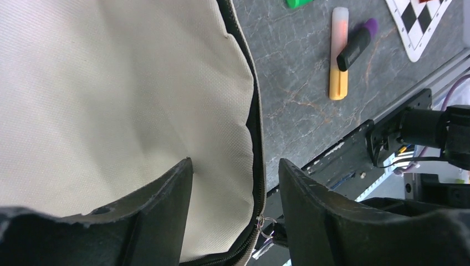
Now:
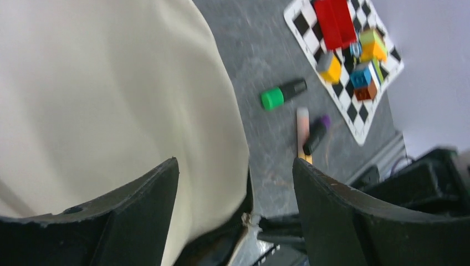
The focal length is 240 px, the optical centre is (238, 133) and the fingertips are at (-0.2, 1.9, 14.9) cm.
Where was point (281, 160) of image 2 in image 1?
[309, 77]
